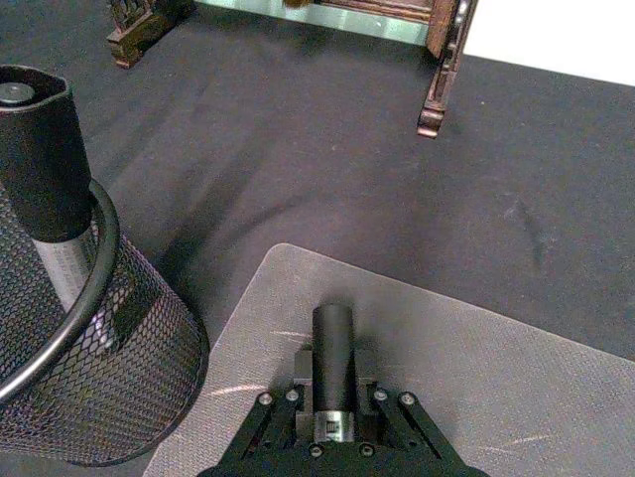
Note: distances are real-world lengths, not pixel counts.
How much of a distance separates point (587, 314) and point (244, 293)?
0.566 feet

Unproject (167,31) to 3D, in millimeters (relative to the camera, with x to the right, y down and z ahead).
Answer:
(-132, -185, 347)

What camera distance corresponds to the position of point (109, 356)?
0.411 feet

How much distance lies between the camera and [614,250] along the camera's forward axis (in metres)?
0.209

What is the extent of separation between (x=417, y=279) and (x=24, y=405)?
16.9 centimetres

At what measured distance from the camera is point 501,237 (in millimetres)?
217

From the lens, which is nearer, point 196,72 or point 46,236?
point 46,236

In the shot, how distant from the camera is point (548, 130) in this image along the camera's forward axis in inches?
10.22

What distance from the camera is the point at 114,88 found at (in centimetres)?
30.9

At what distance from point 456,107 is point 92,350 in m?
0.264

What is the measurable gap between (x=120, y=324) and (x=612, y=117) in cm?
31.8

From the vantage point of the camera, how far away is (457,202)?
232 millimetres

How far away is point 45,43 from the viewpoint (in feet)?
1.141

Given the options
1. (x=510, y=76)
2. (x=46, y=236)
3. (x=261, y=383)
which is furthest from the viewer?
(x=510, y=76)

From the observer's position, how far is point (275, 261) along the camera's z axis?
0.708ft

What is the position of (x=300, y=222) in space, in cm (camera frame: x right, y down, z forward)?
(-0.9, -1.0, 23.0)

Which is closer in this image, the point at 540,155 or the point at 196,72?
the point at 540,155

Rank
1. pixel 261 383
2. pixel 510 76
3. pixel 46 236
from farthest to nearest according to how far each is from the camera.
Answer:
pixel 510 76, pixel 261 383, pixel 46 236

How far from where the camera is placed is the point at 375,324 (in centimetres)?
19.3

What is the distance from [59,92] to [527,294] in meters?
0.210

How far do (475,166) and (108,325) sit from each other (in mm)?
220

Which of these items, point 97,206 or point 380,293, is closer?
point 97,206

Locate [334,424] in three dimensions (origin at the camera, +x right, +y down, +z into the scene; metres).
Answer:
(0.007, 0.067, 0.141)
